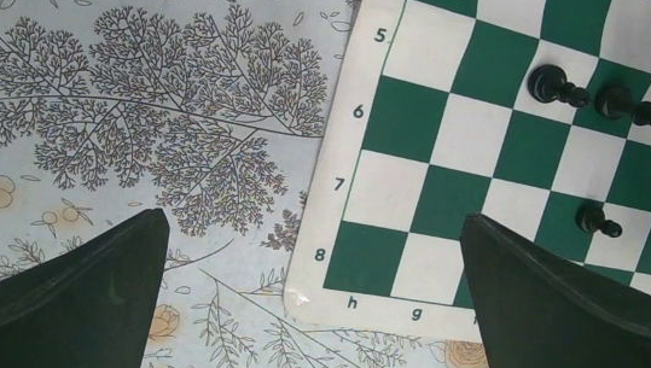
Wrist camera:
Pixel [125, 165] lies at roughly 23.4 cm from the camera.
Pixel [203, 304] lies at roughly 25.9 cm from the camera.
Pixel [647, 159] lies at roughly 29.1 cm from the camera.
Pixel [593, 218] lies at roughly 28.7 cm from the camera.
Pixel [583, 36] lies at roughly 26.3 cm from the camera.
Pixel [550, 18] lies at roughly 25.6 cm from the camera.
